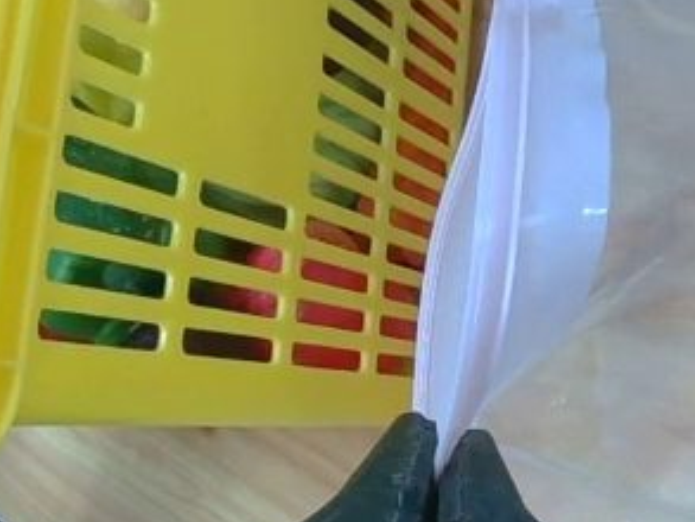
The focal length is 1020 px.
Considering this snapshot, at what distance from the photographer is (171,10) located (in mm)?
305

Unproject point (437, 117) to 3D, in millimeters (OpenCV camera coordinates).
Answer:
(39, -59, 426)

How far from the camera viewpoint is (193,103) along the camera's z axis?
0.311 meters

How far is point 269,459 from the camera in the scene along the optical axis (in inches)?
19.52

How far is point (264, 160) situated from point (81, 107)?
0.226 ft

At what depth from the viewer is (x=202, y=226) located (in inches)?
12.32

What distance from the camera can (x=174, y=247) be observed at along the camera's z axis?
11.89 inches

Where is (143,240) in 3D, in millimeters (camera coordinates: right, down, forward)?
(-56, -5, 297)

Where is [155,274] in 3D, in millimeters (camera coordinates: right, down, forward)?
(-54, 4, 302)

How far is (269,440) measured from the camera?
1.635ft

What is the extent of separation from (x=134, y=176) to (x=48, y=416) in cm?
7.3

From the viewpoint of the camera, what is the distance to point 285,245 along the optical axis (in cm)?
34.4

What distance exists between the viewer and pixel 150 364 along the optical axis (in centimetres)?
29.4

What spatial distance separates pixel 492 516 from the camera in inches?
3.98

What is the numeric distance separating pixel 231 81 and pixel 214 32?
1.6cm

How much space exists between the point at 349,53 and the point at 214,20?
0.069 meters
